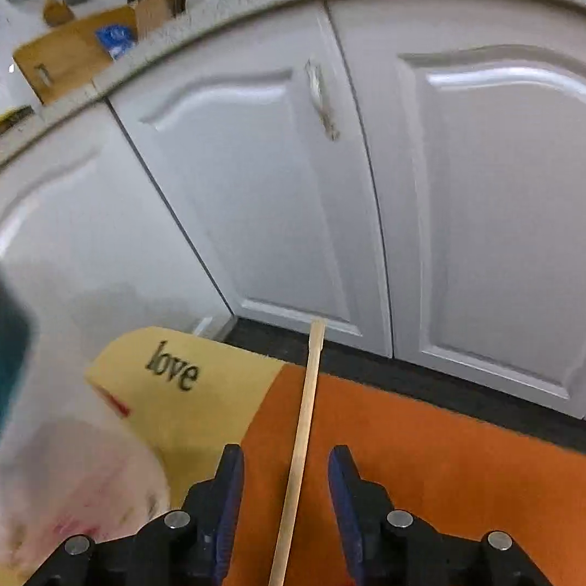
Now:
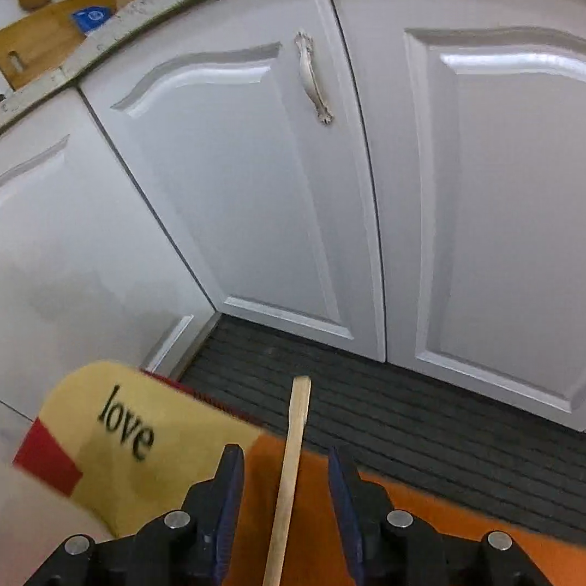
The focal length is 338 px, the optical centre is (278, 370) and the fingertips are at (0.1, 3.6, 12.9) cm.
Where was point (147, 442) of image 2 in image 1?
[192, 377]
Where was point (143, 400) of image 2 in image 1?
[188, 349]
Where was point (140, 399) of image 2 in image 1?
[185, 349]
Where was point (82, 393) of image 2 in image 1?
[129, 351]
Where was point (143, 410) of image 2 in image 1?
[188, 356]
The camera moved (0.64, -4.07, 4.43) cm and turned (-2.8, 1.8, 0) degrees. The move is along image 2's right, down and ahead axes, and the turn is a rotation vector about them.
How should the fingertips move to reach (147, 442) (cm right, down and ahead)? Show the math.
Same point in image 1: (192, 377)
Lens distortion: small
Without the rotation = (192, 377) rotated by (2.8, -1.8, 0) degrees = (181, 360)
Parallax in y = 360 − 442 = -82 px
Pixels from centre = 360 − 370 = -10 px
Depth = (focal length × move down − pixels from centre × move ahead) / parallax = (338 × (-4.07) − (-10) × 4.43) / (-82) = (-1375.66 − (-44.3)) / (-82) = -1331.36 / (-82) = 16.2 cm
Right of the camera ≈ -6.8 cm
Down from the camera ≈ 3.7 cm
From the fingertips = (right, down, depth) − fingertips = (-6.8, 3.7, 16.2) − (0.1, 3.6, 12.9) = (-6.9, 0.1, 3.3) cm
Between the fingers? no
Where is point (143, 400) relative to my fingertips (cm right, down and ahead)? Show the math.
Same point in image 1: (188, 349)
Lens distortion: small
Without the rotation = (188, 349) rotated by (2.8, -1.8, 0) degrees = (176, 332)
Parallax in y = 332 − 400 = -68 px
Pixels from centre = 332 − 370 = -38 px
Depth = (focal length × move down − pixels from centre × move ahead) / parallax = (338 × (-4.07) − (-38) × 4.43) / (-68) = (-1375.66 − (-168.34)) / (-68) = -1207.32 / (-68) = 17.8 cm
Right of the camera ≈ -7.5 cm
Down from the camera ≈ 1.7 cm
From the fingertips = (right, down, depth) − fingertips = (-7.5, 1.7, 17.8) − (0.1, 3.6, 12.9) = (-7.6, -1.9, 4.9) cm
Between the fingers? no
